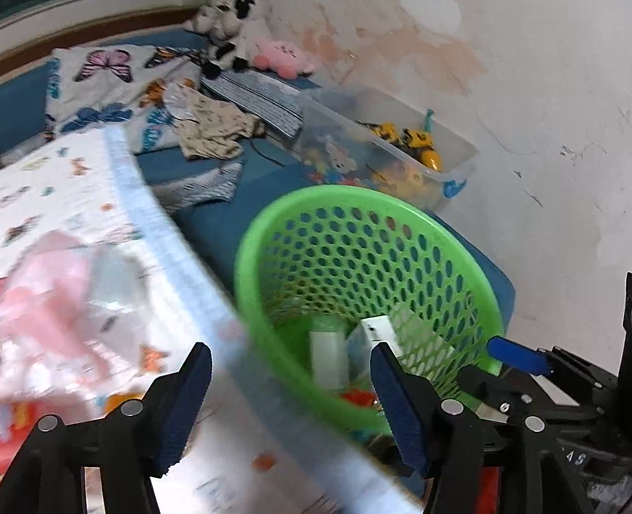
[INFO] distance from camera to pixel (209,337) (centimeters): 20.7
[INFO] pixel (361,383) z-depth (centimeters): 40.4
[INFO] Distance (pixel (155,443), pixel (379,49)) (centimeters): 103.2
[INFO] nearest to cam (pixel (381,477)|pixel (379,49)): pixel (381,477)
